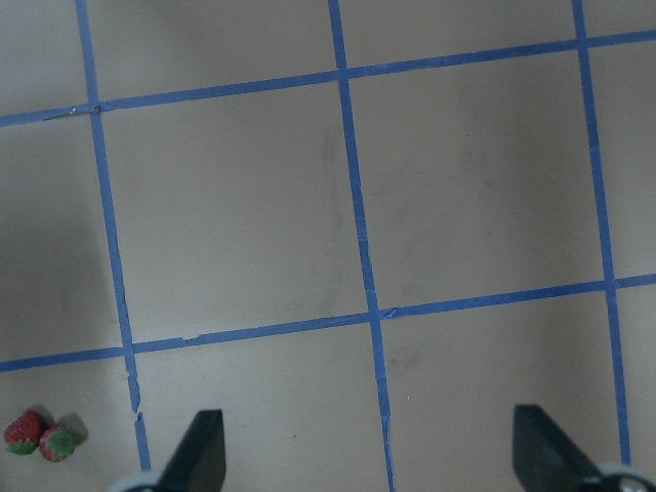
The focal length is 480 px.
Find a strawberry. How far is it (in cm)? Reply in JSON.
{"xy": [24, 433], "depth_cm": 44.4}
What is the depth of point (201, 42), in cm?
45.6
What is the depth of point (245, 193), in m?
0.463
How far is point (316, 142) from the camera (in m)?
0.462
